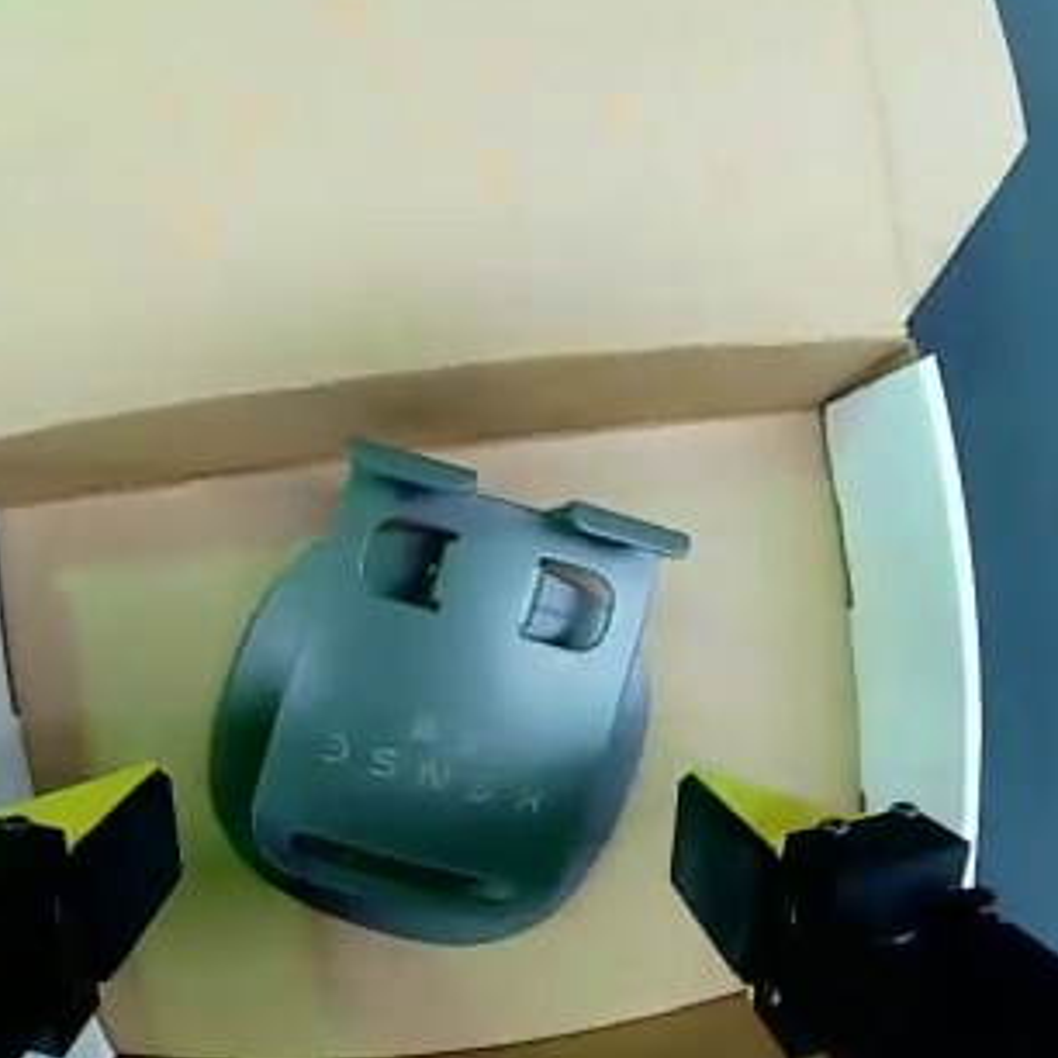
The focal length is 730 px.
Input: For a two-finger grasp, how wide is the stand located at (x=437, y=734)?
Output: about 8 cm
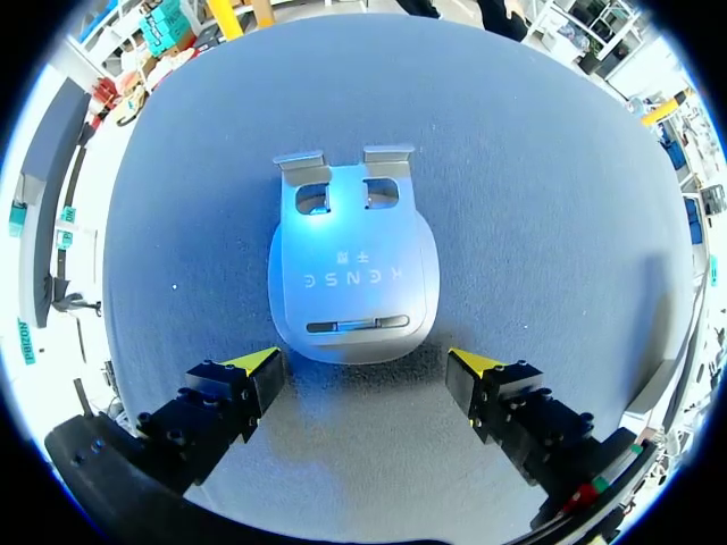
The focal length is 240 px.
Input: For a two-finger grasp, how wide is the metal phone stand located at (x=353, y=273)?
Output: about 8 cm
